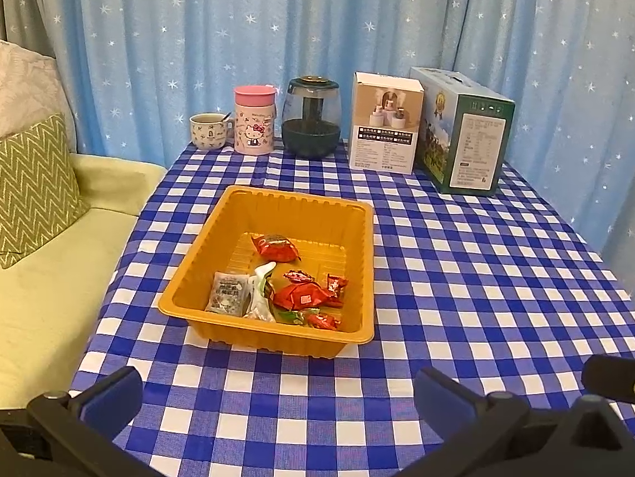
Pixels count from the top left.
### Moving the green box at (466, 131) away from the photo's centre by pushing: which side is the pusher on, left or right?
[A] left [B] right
A

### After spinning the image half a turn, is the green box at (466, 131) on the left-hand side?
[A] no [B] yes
B

